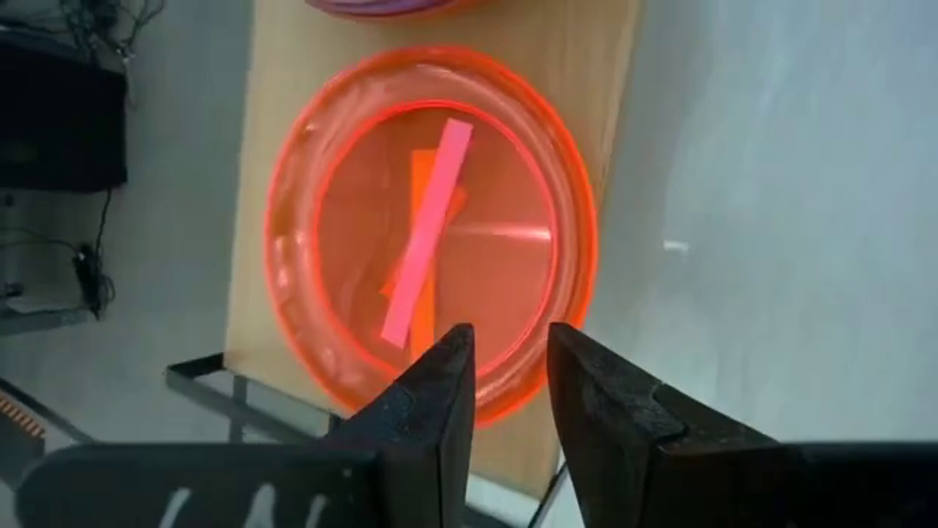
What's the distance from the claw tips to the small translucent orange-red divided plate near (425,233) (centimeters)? 10.5
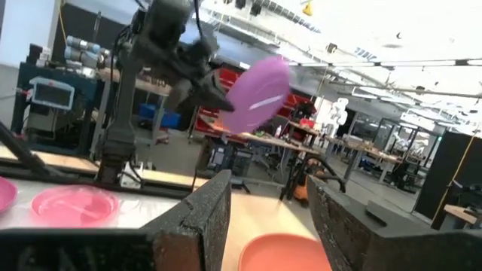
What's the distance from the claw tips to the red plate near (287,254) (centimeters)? 24.9
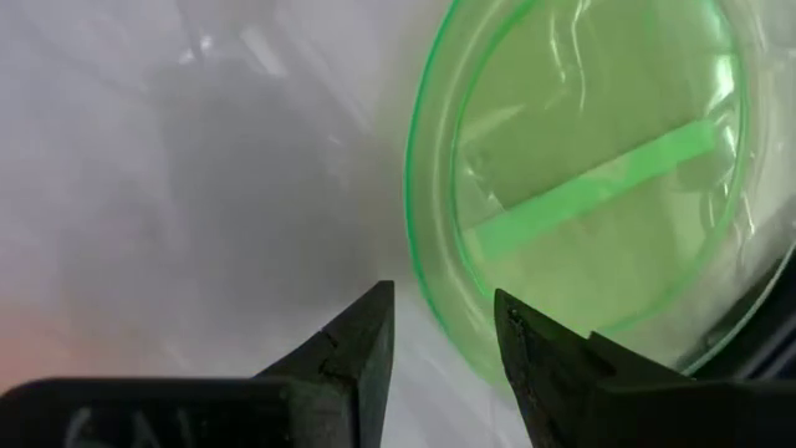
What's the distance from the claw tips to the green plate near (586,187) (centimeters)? 7.0
